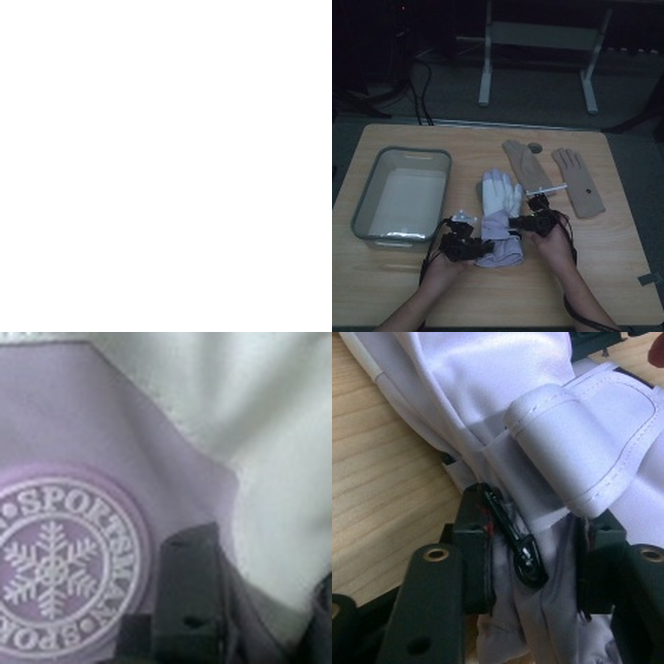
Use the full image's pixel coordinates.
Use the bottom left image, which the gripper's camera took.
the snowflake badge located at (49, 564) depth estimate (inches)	3.6
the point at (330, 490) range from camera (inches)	3.5
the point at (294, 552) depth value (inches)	3.6
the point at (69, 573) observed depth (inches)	3.6
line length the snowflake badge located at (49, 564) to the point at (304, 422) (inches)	1.6
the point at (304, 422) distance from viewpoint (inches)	3.5
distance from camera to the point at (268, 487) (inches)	3.6
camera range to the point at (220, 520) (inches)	3.9
